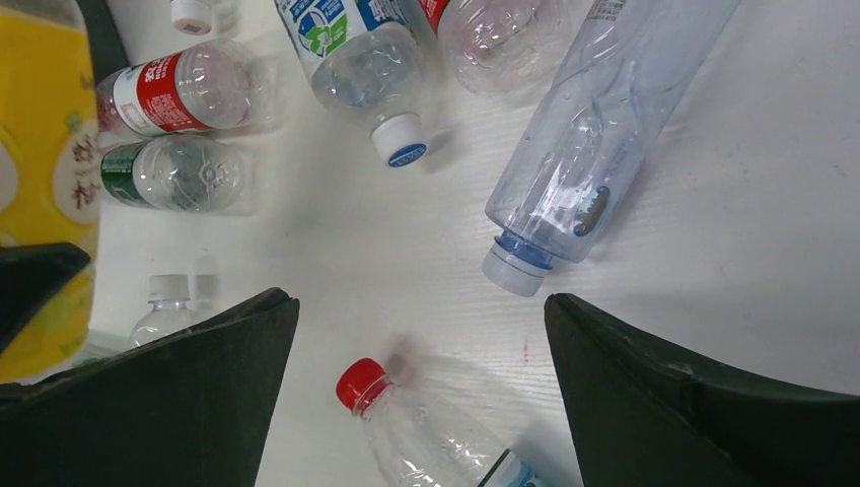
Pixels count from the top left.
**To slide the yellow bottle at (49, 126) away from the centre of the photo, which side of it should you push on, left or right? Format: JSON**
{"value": "right"}

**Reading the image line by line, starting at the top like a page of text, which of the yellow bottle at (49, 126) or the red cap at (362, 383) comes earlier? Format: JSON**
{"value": "the yellow bottle"}

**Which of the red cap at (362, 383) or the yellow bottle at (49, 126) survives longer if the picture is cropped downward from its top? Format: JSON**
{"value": "the red cap"}

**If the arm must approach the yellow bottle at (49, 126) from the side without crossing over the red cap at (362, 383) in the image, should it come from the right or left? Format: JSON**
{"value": "left"}

